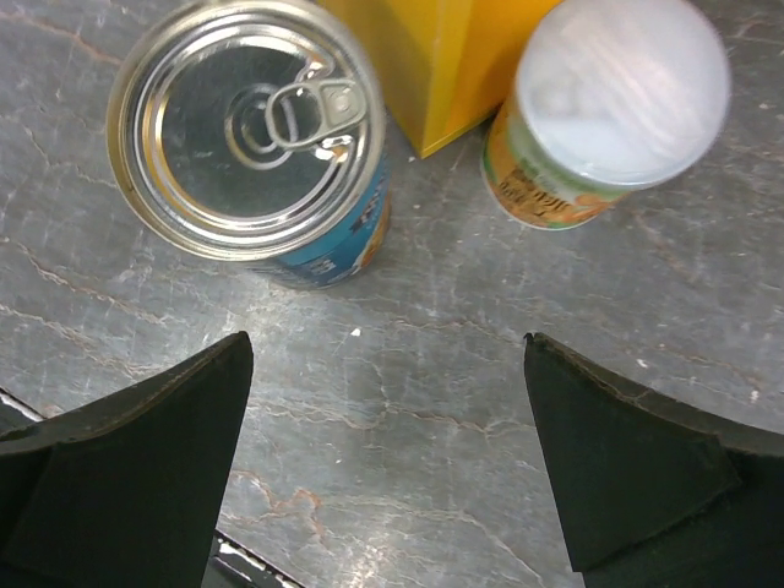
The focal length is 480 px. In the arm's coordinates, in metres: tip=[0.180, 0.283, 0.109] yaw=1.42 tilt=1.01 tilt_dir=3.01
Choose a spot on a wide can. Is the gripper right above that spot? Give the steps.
Wide can: pixel (246, 125)
Where the gripper would land: (392, 350)
Offset right in the image ≈ -0.042 m
Offset up in the image ≈ 0.069 m
Image right, in the arm's axes = (cos(yaw), sin(yaw)) = (cos(1.42), sin(1.42)) = (0.150, 0.989)
Image up, in the arm's axes = (-sin(yaw), cos(yaw)) = (-0.989, 0.150)
Move = offset right · image right + offset up · image up = -0.042 · (0.150, 0.989) + 0.069 · (-0.989, 0.150) = (-0.075, -0.031) m
New position = tip + move = (0.180, 0.283) + (-0.075, -0.031) = (0.105, 0.252) m
Distance to move = √((-0.075)² + (-0.031)²) = 0.081 m
Lined up (within 0.02 m)? 0.081 ≥ 0.02, so no
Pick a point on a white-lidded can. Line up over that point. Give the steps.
White-lidded can: pixel (616, 103)
Where the gripper would land: (392, 350)
Offset right in the image ≈ 0.081 m
Offset up in the image ≈ 0.085 m
Image right, in the arm's axes = (cos(yaw), sin(yaw)) = (cos(1.42), sin(1.42)) = (0.150, 0.989)
Image up, in the arm's axes = (-sin(yaw), cos(yaw)) = (-0.989, 0.150)
Move = offset right · image right + offset up · image up = 0.081 · (0.150, 0.989) + 0.085 · (-0.989, 0.150) = (-0.072, 0.093) m
New position = tip + move = (0.180, 0.283) + (-0.072, 0.093) = (0.108, 0.376) m
Distance to move = √((-0.072)² + 0.093²) = 0.118 m
Lined up before moving (within 0.02 m)? 0.118 ≥ 0.02, so no
